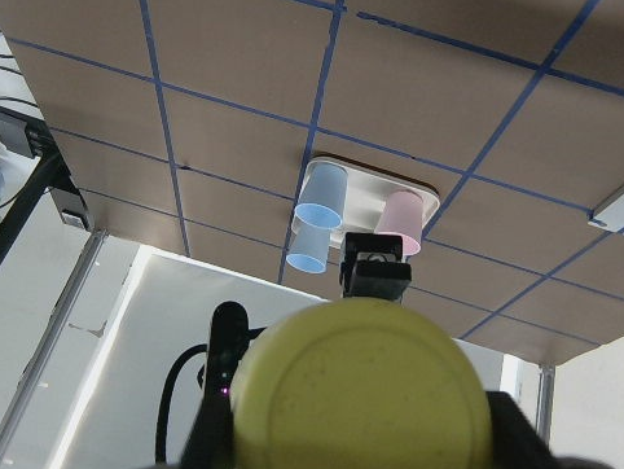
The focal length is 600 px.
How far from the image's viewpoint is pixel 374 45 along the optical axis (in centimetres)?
69.5

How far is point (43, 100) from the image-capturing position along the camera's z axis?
1.009 m

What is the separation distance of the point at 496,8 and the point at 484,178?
0.319m

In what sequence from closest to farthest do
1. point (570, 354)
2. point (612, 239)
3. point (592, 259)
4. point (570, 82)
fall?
point (570, 82) → point (612, 239) → point (592, 259) → point (570, 354)

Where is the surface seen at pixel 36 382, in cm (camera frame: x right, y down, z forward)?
(-61.0, 32.8, 135.0)

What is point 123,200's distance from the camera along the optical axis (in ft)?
4.264

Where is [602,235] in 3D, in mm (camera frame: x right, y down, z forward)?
(449, 1, 934)

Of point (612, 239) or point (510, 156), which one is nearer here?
point (510, 156)

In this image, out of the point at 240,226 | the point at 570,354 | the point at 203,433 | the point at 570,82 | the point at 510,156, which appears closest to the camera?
the point at 203,433

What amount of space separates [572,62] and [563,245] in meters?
0.425

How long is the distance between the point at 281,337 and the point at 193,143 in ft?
2.948

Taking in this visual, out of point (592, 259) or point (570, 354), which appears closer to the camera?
point (592, 259)

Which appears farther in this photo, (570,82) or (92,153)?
(92,153)

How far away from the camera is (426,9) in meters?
0.629

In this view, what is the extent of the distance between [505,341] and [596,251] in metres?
0.531

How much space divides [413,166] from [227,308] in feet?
1.939

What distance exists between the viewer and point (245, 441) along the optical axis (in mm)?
138

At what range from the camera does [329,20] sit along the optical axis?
0.678 meters

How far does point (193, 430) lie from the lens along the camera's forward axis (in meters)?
0.136

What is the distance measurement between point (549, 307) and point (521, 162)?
0.506 m

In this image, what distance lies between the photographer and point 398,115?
2.627ft

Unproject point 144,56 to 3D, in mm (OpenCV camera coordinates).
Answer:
(-233, -248, 826)

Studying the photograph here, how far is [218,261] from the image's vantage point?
1489mm
